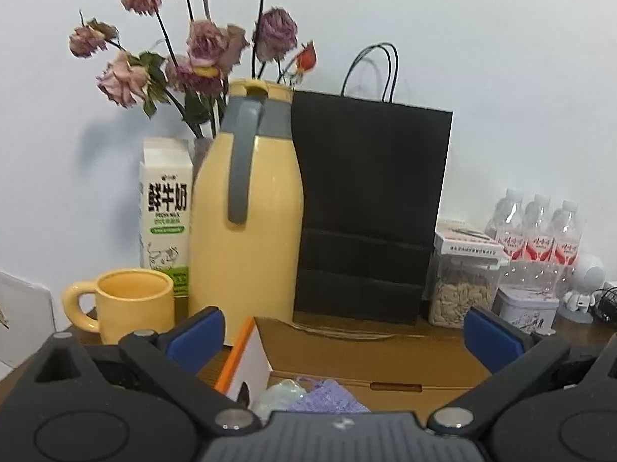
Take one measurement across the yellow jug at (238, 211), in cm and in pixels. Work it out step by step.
True span ≈ 13.2 cm
Edge pixels: (191, 208), (302, 216)
Span in the image = √((302 − 191)² + (216 − 208)²) = 111 px
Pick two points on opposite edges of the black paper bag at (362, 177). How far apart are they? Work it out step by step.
True span ≈ 32.4 cm
Edge pixels: (343, 315), (373, 101)
Span in the image = √((373 − 343)² + (315 − 101)²) = 216 px
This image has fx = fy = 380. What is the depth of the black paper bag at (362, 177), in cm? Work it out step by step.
Depth = focal length × true span ÷ span in the image = 380 × 32.4 ÷ 216 = 57.0 cm
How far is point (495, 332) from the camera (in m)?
0.12
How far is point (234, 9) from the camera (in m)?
0.59
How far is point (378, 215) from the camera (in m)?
0.54
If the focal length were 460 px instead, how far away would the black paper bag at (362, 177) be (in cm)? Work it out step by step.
Depth = focal length × true span ÷ span in the image = 460 × 32.4 ÷ 216 = 69.0 cm
